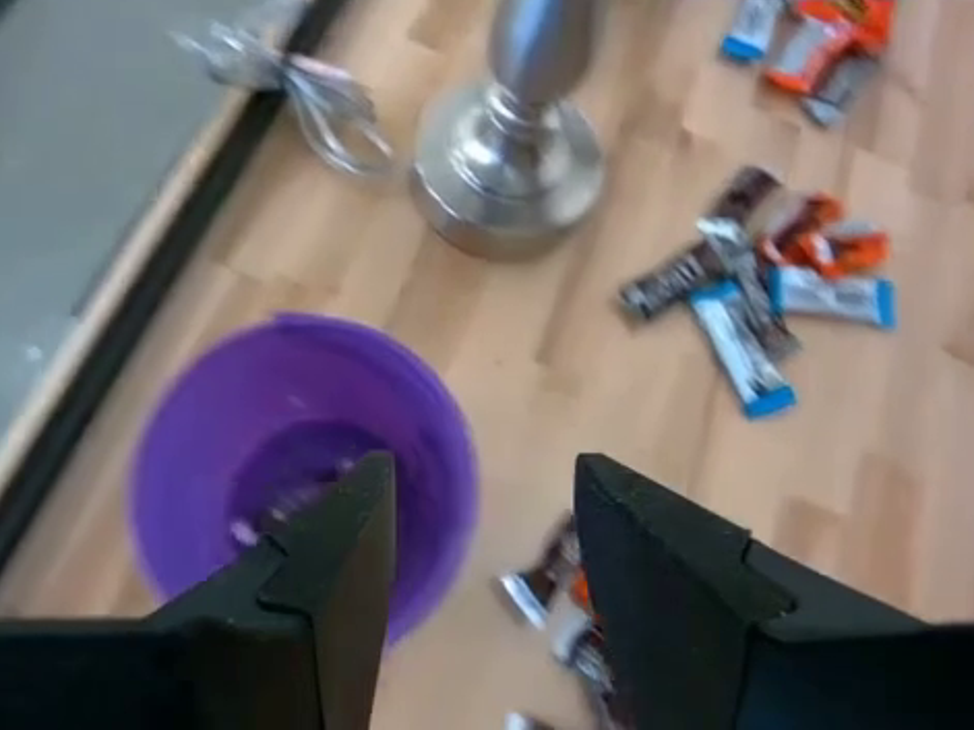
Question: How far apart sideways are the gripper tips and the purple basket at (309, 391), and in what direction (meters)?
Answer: 0.077 m left

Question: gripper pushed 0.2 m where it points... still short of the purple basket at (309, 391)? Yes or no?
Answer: yes

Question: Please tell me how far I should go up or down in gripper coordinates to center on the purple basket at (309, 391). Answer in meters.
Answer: 0.085 m down

